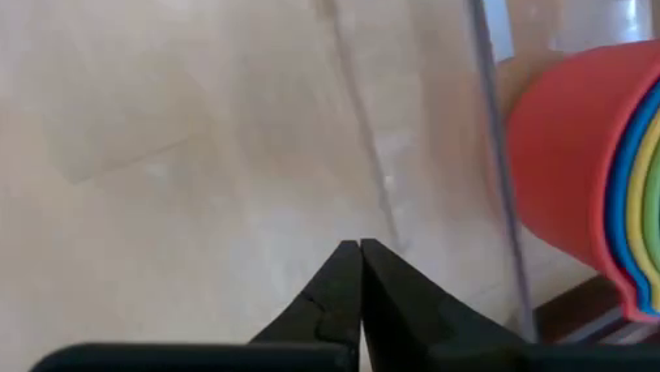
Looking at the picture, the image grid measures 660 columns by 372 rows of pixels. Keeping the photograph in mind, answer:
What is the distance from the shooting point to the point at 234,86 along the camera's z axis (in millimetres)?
135

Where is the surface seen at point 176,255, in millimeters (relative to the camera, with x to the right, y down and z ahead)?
(-52, 23, 142)

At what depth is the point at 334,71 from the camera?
0.143 m

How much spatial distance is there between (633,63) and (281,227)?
120 mm

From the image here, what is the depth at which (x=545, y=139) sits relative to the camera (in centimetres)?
14.5

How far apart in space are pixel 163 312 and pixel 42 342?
3.9 centimetres

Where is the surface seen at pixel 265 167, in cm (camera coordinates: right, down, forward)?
(-2.2, -0.6, 14.4)

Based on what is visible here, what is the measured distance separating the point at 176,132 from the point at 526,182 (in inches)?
4.91

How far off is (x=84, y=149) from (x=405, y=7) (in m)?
0.114

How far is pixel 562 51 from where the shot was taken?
0.166 meters

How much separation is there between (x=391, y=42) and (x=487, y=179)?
0.217ft

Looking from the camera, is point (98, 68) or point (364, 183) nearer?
point (98, 68)

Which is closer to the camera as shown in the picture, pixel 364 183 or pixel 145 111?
pixel 145 111

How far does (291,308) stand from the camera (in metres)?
0.068

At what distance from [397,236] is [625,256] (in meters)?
0.072

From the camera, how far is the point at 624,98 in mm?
117

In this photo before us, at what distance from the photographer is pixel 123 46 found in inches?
4.83

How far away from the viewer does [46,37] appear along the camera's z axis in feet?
0.382

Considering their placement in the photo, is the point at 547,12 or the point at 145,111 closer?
the point at 145,111

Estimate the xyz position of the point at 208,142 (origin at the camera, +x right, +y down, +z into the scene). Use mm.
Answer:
(-40, -14, 136)

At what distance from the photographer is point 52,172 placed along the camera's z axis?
12.5cm
